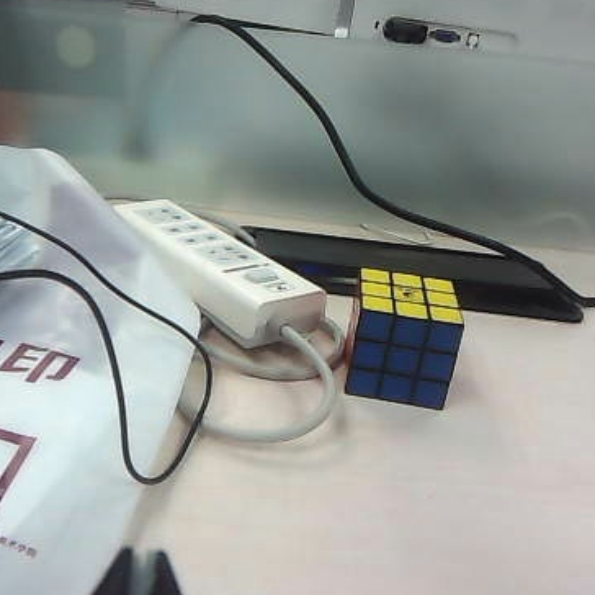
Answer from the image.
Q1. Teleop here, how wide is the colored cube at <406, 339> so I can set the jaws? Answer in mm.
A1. About 57 millimetres.

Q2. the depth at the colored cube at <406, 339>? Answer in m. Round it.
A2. About 0.42 metres.

